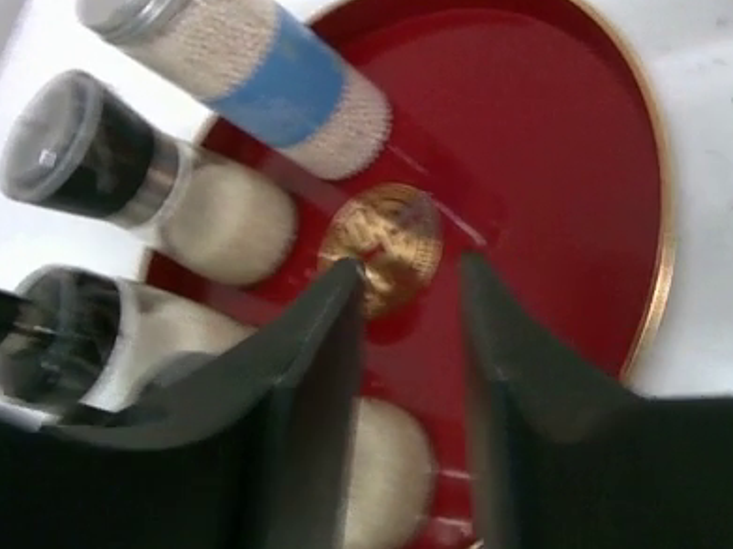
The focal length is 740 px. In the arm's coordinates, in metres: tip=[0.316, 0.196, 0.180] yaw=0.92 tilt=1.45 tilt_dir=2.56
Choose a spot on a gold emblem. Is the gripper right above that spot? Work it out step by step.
Gold emblem: pixel (387, 227)
Going straight down, the gripper lands at: (658, 427)
Gap right in the image ~ -0.115 m
Gap up in the image ~ 0.111 m
Image right, in the arm's axes = (cos(yaw), sin(yaw)) = (cos(0.92), sin(0.92)) = (0.606, 0.796)
Image up, in the arm's axes = (-sin(yaw), cos(yaw)) = (-0.796, 0.606)
Move = gap right * image right + gap up * image up = -0.115 * (0.606, 0.796) + 0.111 * (-0.796, 0.606) = (-0.158, -0.024) m
New position = tip + move = (0.316, 0.196) + (-0.158, -0.024) = (0.158, 0.172) m
Distance to move = sqrt((-0.158)**2 + (-0.024)**2) = 0.160 m
Lined up (within 0.02 m)? 0.160 >= 0.02, so no
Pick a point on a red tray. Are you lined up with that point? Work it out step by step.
Red tray: pixel (508, 72)
Going straight down, the gripper lands at: (658, 427)
Gap right in the image ~ -0.042 m
Gap up in the image ~ 0.175 m
Image right, in the arm's axes = (cos(yaw), sin(yaw)) = (cos(0.92), sin(0.92)) = (0.606, 0.796)
Image up, in the arm's axes = (-sin(yaw), cos(yaw)) = (-0.796, 0.606)
Move = gap right * image right + gap up * image up = -0.042 * (0.606, 0.796) + 0.175 * (-0.796, 0.606) = (-0.165, 0.073) m
New position = tip + move = (0.316, 0.196) + (-0.165, 0.073) = (0.151, 0.269) m
Distance to move = sqrt((-0.165)**2 + 0.073**2) = 0.180 m
Lined up (within 0.02 m)? 0.180 >= 0.02, so no
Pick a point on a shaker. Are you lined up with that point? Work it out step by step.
Shaker: pixel (83, 156)
Going straight down, the gripper lands at: (658, 427)
Gap right in the image ~ -0.176 m
Gap up in the image ~ 0.106 m
Image right, in the arm's axes = (cos(yaw), sin(yaw)) = (cos(0.92), sin(0.92)) = (0.606, 0.796)
Image up, in the arm's axes = (-sin(yaw), cos(yaw)) = (-0.796, 0.606)
Move = gap right * image right + gap up * image up = -0.176 * (0.606, 0.796) + 0.106 * (-0.796, 0.606) = (-0.191, -0.076) m
New position = tip + move = (0.316, 0.196) + (-0.191, -0.076) = (0.125, 0.120) m
Distance to move = sqrt((-0.191)**2 + (-0.076)**2) = 0.206 m
Lined up (within 0.02 m)? 0.206 >= 0.02, so no
